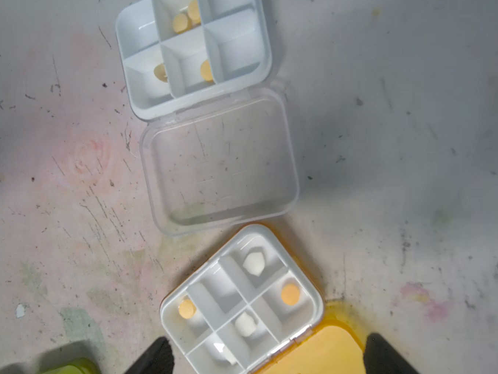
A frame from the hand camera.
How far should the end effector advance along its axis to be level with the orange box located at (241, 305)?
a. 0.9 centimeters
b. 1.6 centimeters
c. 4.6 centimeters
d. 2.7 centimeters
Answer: c. 4.6 centimeters
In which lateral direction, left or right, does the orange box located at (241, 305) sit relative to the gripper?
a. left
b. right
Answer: a. left
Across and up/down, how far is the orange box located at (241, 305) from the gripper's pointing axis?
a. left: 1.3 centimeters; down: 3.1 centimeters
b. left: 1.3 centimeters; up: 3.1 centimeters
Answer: a. left: 1.3 centimeters; down: 3.1 centimeters
